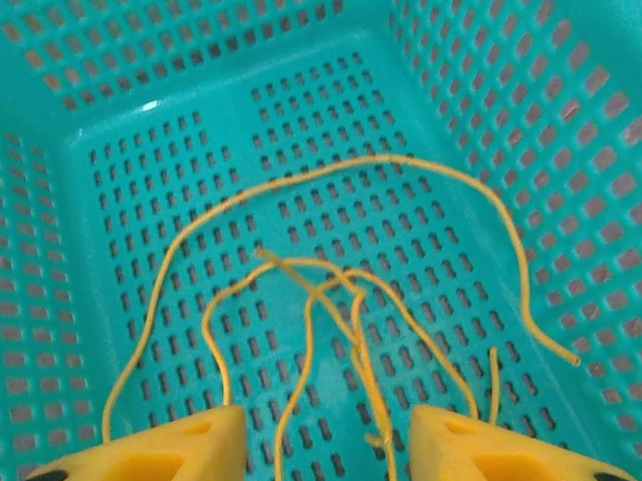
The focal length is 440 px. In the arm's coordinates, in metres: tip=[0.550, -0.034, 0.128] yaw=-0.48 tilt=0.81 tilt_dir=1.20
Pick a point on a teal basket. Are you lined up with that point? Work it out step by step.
Teal basket: pixel (121, 116)
Spot straight below the gripper: (355, 423)
Gap right in the picture: about -0.129 m
Gap up in the picture: about 0.164 m
Picture right, in the arm's axes = (cos(yaw), sin(yaw)) = (cos(-0.48), sin(-0.48)) = (0.887, -0.462)
Picture up, in the arm's axes = (-sin(yaw), cos(yaw)) = (0.462, 0.887)
Move = gap right * picture right + gap up * picture up = -0.129 * (0.887, -0.462) + 0.164 * (0.462, 0.887) = (-0.039, 0.205) m
Goal = tip + move = (0.550, -0.034) + (-0.039, 0.205) = (0.511, 0.171) m
Length of the move = sqrt((-0.039)^2 + 0.205^2) = 0.209 m
Lined up (within 0.02 m)? 0.209 >= 0.02, so no
